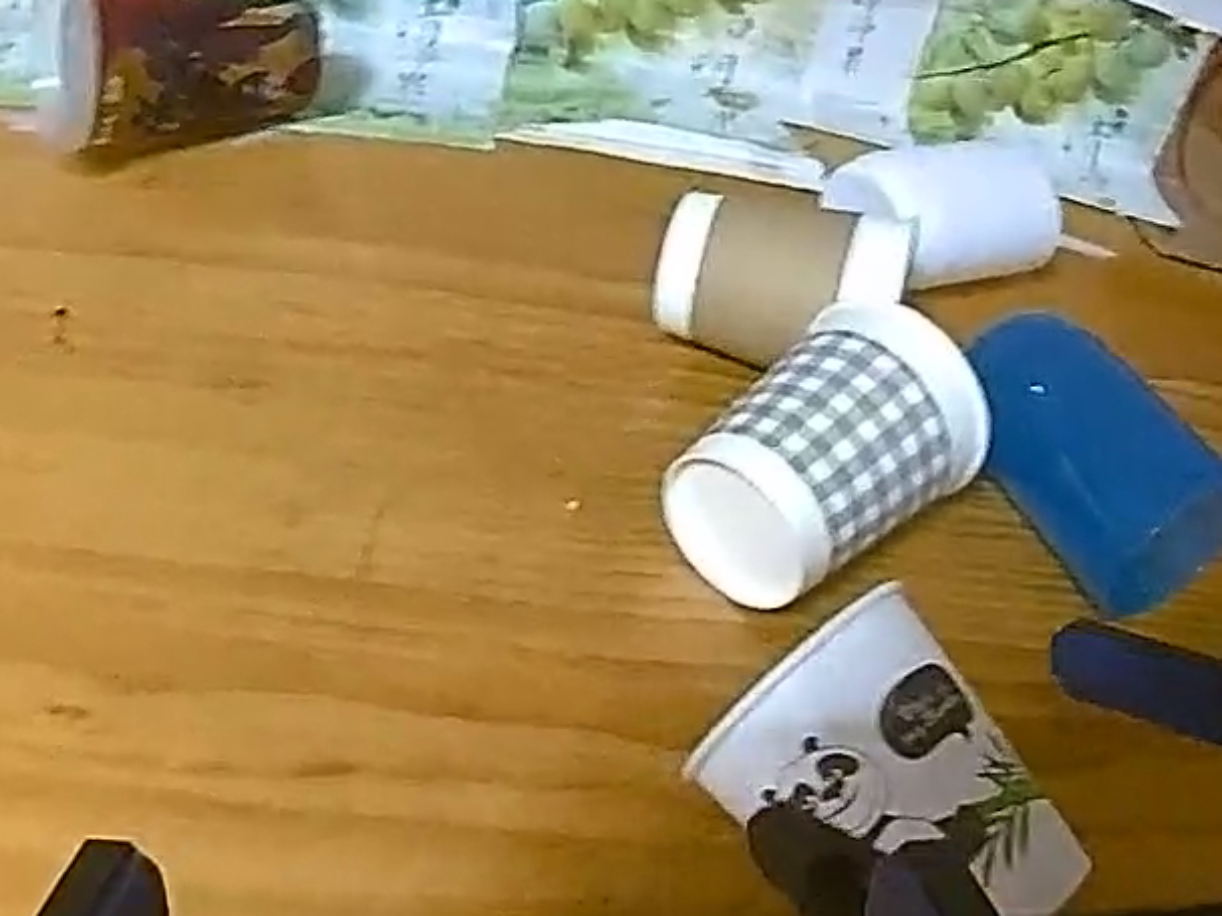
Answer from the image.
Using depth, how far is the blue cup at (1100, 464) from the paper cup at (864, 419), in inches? 3.6 in or so.
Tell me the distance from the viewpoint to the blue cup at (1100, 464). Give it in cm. That's 36.6 cm.
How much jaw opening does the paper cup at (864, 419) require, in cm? That'd be about 5.8 cm.
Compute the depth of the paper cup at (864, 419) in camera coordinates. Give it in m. The paper cup at (864, 419) sits about 0.344 m away.
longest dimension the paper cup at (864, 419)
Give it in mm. Estimated 105 mm.
